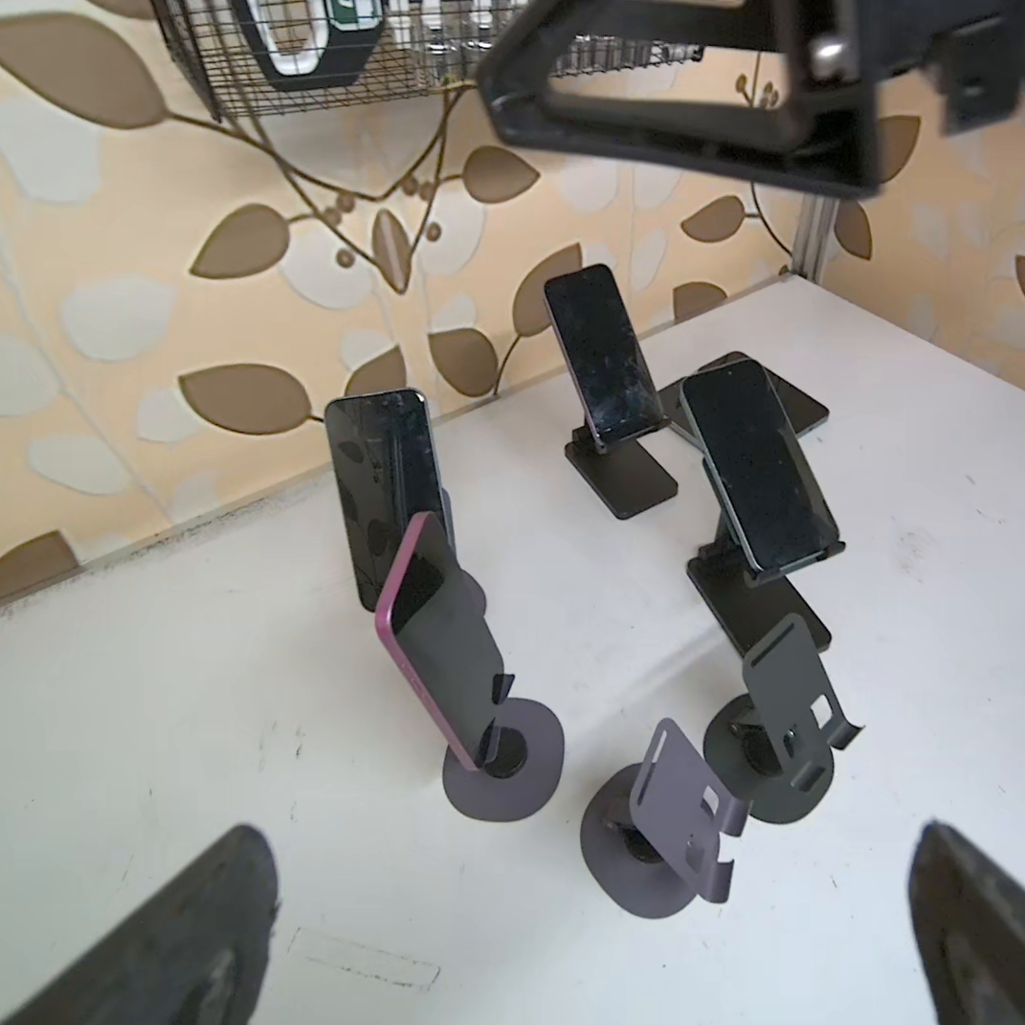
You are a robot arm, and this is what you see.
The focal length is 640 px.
To place the phone stand near (x=663, y=814) at the black rectangular-based stand near (x=625, y=476), would a person move it down or up in the picture? Up.
In this wrist-camera image, is the phone stand near (x=663, y=814) closer to the camera than the black rectangular-based stand near (x=625, y=476) or farther from it? Closer.
Looking at this image, is the phone stand near (x=663, y=814) too wide for a gripper whose fingers open to 200 mm? True or false? False.
